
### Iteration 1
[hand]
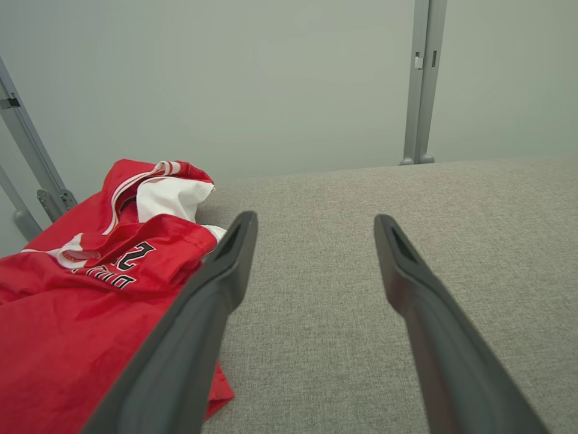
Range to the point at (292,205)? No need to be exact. 369 millimetres.
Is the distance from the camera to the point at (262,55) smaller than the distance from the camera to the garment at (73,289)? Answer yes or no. No.
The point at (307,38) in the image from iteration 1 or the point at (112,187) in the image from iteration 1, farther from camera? The point at (307,38) in the image from iteration 1.
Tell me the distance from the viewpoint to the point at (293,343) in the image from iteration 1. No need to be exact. 215 millimetres.

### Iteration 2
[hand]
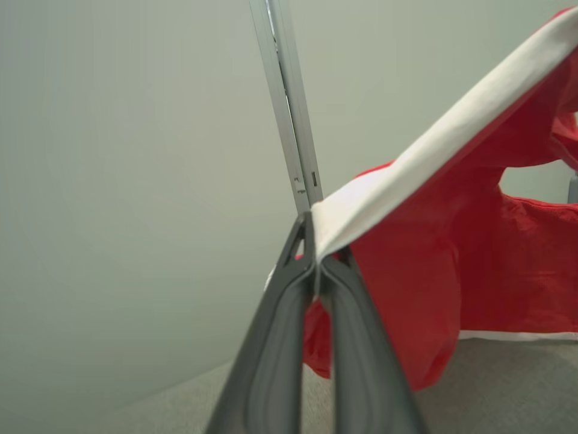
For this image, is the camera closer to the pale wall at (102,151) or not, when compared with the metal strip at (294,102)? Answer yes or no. Yes.
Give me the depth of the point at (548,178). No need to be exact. 879 millimetres.
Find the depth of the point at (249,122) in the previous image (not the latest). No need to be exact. 707 millimetres.

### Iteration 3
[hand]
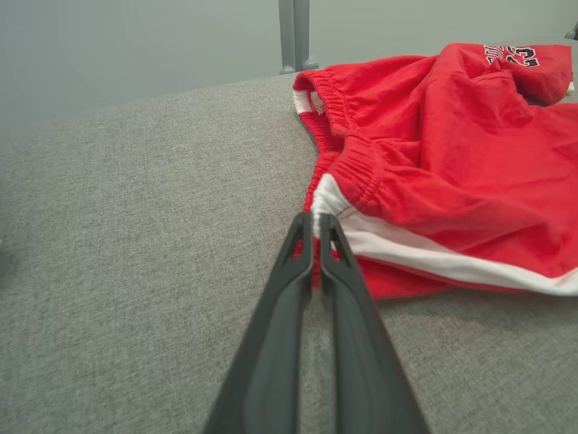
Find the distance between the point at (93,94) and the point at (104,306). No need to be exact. 524 millimetres.
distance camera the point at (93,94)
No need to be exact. 516 millimetres.
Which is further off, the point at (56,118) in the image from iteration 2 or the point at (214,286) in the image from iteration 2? The point at (214,286) in the image from iteration 2.

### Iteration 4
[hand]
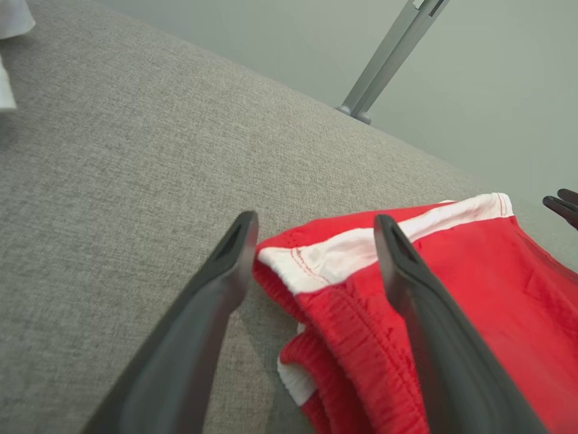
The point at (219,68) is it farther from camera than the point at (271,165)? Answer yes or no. Yes.
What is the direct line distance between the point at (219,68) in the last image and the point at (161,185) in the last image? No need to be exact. 151 millimetres.
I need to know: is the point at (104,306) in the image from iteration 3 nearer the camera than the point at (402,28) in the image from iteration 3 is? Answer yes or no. Yes.
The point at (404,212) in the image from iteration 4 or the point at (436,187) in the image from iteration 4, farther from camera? The point at (436,187) in the image from iteration 4.
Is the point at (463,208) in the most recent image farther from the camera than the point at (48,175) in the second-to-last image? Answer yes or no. Yes.
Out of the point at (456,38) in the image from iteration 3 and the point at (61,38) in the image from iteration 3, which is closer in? The point at (61,38) in the image from iteration 3.
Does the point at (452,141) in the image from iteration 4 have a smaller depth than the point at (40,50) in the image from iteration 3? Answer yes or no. No.
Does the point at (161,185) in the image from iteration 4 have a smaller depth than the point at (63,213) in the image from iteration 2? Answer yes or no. Yes.
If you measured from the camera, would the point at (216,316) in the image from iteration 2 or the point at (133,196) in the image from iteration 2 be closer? The point at (133,196) in the image from iteration 2.
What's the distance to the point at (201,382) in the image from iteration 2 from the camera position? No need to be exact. 333 millimetres.
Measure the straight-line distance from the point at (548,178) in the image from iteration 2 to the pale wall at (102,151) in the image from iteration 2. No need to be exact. 1217 millimetres.
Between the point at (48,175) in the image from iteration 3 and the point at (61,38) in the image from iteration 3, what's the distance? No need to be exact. 395 millimetres.
